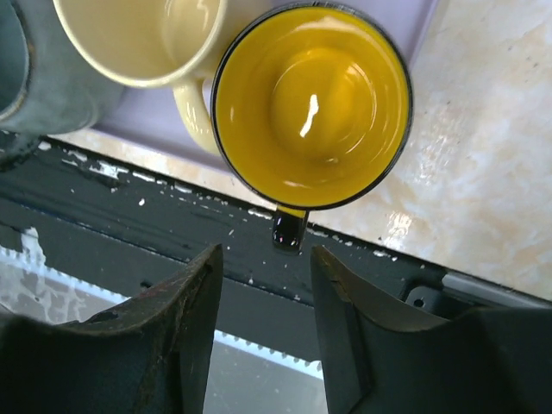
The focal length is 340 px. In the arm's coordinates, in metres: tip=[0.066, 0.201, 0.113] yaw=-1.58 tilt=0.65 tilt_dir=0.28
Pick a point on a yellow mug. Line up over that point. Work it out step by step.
Yellow mug: at (311, 98)
Going straight down, the gripper lands at: (278, 236)
Error right in the picture: about 0.007 m
Error up in the picture: about 0.072 m
Picture right, in the arm's axes = (cos(yaw), sin(yaw)) = (cos(-1.58), sin(-1.58)) = (-0.009, -1.000)
Picture up, in the arm's axes = (-sin(yaw), cos(yaw)) = (1.000, -0.009)
Move = error right * picture right + error up * picture up = 0.007 * (-0.009, -1.000) + 0.072 * (1.000, -0.009) = (0.072, -0.008) m
New position = tip + move = (0.066, 0.201) + (0.072, -0.008) = (0.138, 0.193) m
Distance to move = sqrt(0.072^2 + (-0.008)^2) = 0.072 m
Lined up before the move (within 0.02 m)? 0.072 >= 0.02, so no
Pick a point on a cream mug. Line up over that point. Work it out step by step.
Cream mug: at (144, 43)
Going straight down, the gripper lands at: (278, 236)
Error right in the picture: about -0.086 m
Error up in the picture: about 0.101 m
Picture right, in the arm's axes = (cos(yaw), sin(yaw)) = (cos(-1.58), sin(-1.58)) = (-0.009, -1.000)
Picture up, in the arm's axes = (-sin(yaw), cos(yaw)) = (1.000, -0.009)
Move = error right * picture right + error up * picture up = -0.086 * (-0.009, -1.000) + 0.101 * (1.000, -0.009) = (0.102, 0.085) m
New position = tip + move = (0.066, 0.201) + (0.102, 0.085) = (0.168, 0.286) m
Distance to move = sqrt(0.102^2 + 0.085^2) = 0.133 m
Lined up before the move (within 0.02 m)? 0.133 >= 0.02, so no
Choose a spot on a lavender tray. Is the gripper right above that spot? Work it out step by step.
Lavender tray: at (147, 121)
Going straight down, the gripper lands at: (278, 236)
Error right in the picture: about -0.116 m
Error up in the picture: about 0.058 m
Picture right, in the arm's axes = (cos(yaw), sin(yaw)) = (cos(-1.58), sin(-1.58)) = (-0.009, -1.000)
Picture up, in the arm's axes = (-sin(yaw), cos(yaw)) = (1.000, -0.009)
Move = error right * picture right + error up * picture up = -0.116 * (-0.009, -1.000) + 0.058 * (1.000, -0.009) = (0.059, 0.115) m
New position = tip + move = (0.066, 0.201) + (0.059, 0.115) = (0.125, 0.316) m
Distance to move = sqrt(0.059^2 + 0.115^2) = 0.129 m
Lined up (within 0.02 m)? 0.129 >= 0.02, so no
